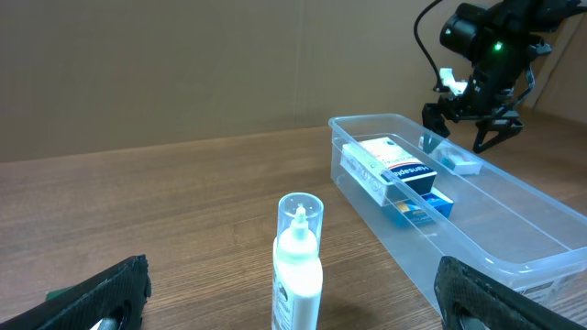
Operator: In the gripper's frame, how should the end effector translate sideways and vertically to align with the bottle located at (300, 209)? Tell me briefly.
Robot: You'd move 4 mm to the right and 36 mm down.
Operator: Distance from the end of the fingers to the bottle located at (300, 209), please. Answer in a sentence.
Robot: The Euclidean distance from the gripper fingertips to the bottle located at (300, 209) is 95 mm.
